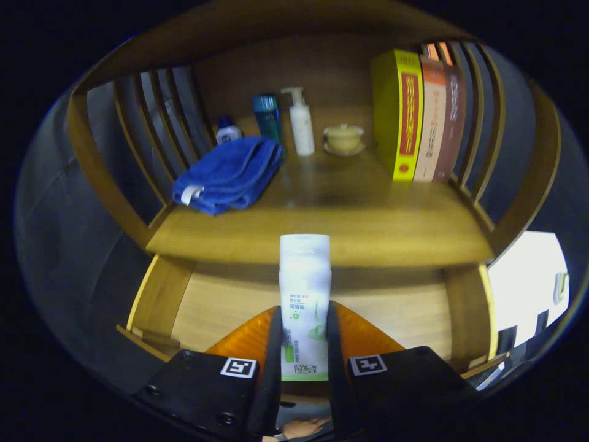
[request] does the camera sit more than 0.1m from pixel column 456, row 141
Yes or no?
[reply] yes
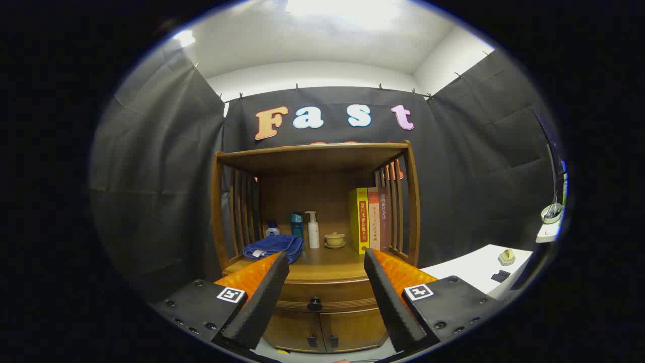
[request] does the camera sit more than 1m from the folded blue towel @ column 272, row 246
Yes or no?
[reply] no
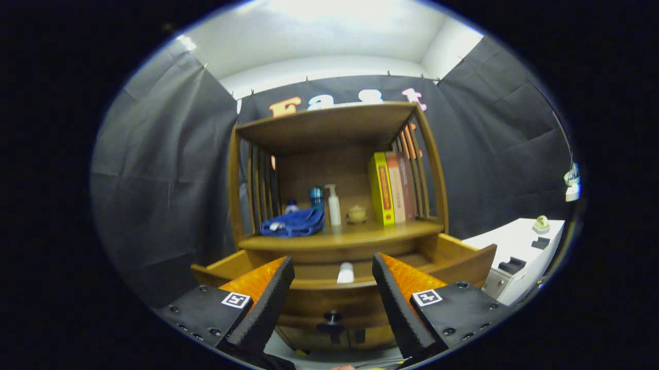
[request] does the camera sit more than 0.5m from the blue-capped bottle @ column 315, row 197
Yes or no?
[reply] yes
